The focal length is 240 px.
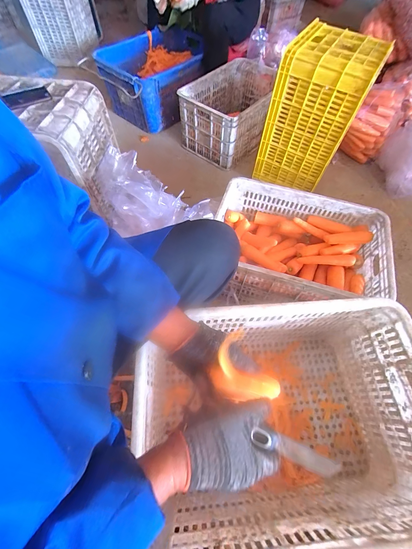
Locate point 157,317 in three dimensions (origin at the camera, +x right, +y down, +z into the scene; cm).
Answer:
(-6.9, 6.2, 34.8)

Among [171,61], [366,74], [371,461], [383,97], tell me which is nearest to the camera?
[371,461]

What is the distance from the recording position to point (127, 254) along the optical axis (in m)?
0.36

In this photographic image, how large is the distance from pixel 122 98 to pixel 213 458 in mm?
1624

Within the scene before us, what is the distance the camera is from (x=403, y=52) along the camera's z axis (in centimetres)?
121.9

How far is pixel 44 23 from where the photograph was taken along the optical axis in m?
1.51

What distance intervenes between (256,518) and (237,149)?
136.5 cm

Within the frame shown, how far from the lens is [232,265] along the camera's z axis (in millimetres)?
432

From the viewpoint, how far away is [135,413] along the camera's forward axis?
433mm

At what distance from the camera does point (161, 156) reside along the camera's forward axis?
1.32 meters

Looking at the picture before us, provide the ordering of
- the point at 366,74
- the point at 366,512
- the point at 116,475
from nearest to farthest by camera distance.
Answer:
the point at 116,475, the point at 366,512, the point at 366,74

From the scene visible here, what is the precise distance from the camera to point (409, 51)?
1188 millimetres

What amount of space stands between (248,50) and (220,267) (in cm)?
160.9

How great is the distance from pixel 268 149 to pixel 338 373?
92.1 centimetres

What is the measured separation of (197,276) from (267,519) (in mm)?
515

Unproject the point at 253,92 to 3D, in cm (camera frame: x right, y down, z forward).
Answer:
(26.6, -101.6, 134.7)

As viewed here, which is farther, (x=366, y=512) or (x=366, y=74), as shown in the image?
(x=366, y=74)

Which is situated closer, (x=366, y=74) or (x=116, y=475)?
(x=116, y=475)

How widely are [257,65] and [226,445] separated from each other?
1626mm

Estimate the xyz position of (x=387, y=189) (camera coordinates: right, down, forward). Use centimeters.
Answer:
(89.0, -41.5, 118.6)

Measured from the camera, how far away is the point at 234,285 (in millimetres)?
781

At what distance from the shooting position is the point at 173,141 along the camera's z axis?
53.35 inches

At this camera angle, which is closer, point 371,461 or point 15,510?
point 15,510
